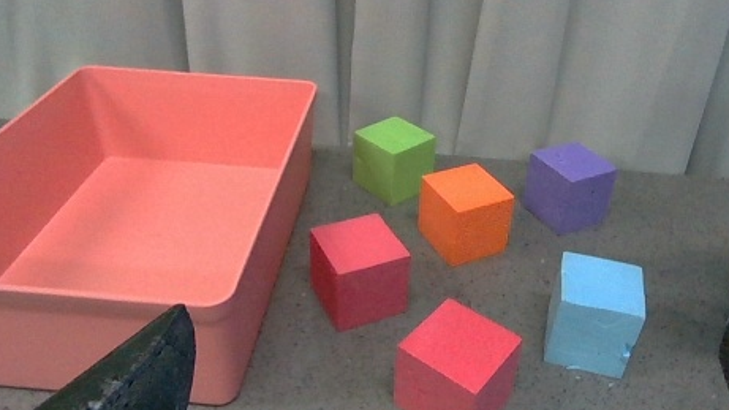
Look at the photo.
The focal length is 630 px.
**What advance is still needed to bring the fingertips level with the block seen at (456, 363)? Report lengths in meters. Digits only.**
0.215

